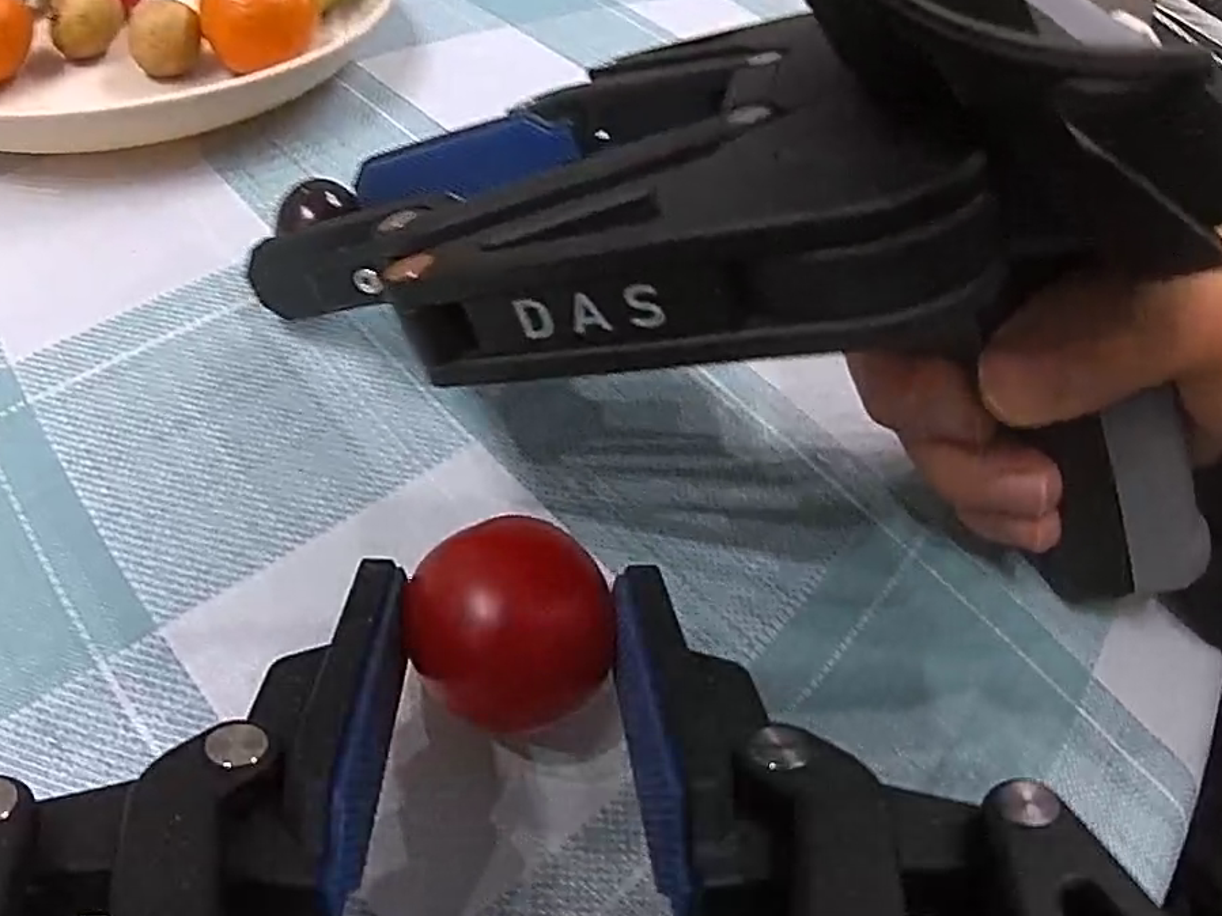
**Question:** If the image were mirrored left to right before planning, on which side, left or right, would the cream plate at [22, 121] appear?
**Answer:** right

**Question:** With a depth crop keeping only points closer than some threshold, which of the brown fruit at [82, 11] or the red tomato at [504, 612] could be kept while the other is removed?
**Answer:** the red tomato

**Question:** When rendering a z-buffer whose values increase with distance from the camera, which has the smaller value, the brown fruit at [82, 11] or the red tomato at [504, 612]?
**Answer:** the red tomato

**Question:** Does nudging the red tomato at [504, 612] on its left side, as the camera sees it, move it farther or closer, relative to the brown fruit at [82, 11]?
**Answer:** farther

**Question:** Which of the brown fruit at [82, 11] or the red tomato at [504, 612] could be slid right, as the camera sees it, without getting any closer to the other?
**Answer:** the red tomato

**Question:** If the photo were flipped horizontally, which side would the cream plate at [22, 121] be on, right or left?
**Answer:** right

